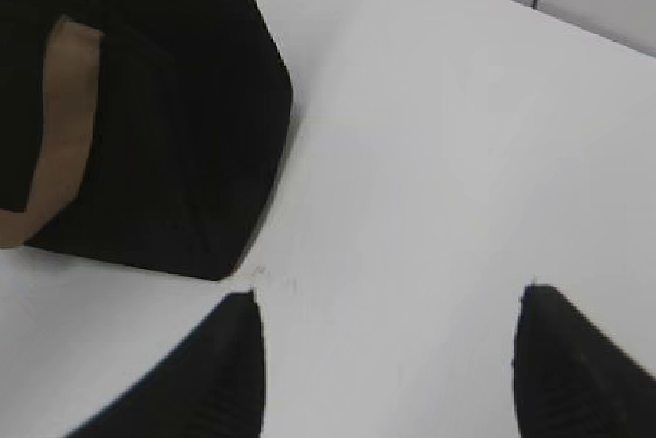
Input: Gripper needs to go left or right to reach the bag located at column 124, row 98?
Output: left
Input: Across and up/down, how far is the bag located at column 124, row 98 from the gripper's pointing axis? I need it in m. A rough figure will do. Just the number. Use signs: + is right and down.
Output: [-0.13, 0.03]
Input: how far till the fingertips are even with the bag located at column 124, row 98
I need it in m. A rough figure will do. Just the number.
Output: 0.26
